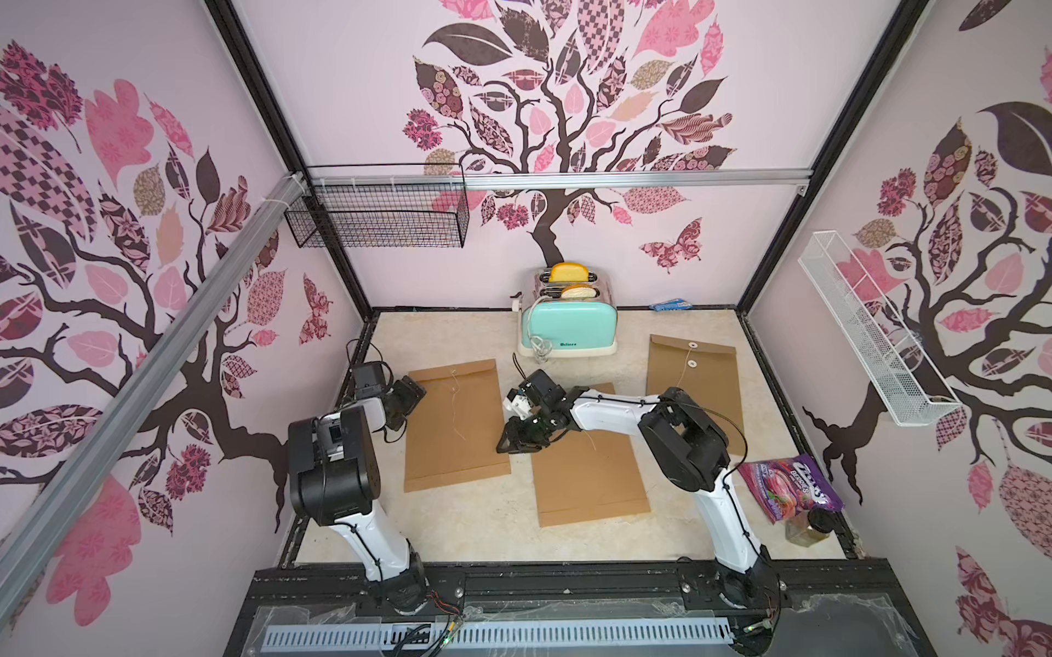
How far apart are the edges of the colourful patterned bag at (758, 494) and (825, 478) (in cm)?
15.9
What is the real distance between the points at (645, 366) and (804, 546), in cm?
52.0
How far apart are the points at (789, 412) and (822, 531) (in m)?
0.391
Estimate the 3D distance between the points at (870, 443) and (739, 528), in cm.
43.4
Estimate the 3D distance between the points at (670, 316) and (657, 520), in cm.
61.8
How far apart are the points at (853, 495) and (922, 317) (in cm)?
40.7
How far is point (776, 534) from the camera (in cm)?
82.4
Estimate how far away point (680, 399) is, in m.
0.586
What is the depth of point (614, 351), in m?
1.113
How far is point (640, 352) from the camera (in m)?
1.131
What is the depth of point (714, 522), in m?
0.608
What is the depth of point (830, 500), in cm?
83.0
